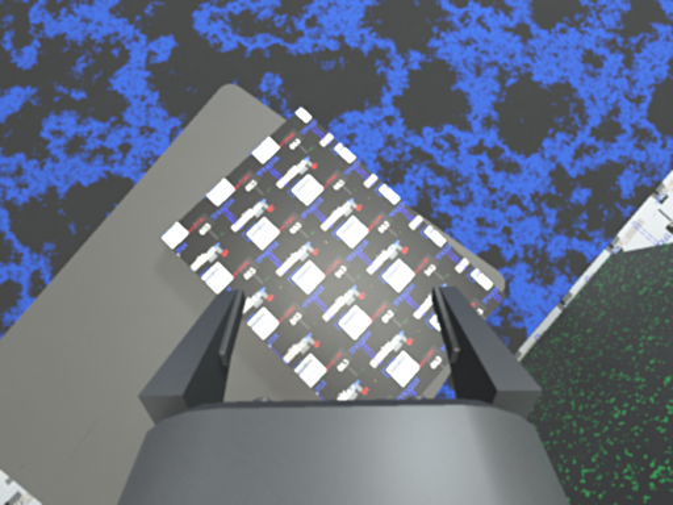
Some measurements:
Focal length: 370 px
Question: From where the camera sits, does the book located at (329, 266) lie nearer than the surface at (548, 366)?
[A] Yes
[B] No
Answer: A

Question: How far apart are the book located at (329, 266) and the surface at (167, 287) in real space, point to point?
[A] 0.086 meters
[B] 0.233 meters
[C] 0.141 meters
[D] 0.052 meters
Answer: C

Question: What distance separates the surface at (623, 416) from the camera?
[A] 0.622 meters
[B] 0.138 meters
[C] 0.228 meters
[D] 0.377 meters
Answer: A

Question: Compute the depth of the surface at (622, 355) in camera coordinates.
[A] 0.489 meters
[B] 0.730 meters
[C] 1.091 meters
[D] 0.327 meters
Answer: B

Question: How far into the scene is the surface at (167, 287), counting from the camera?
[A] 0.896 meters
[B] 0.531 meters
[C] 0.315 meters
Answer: C

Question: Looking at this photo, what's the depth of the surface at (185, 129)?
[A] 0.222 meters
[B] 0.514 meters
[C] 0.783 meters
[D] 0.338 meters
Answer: D

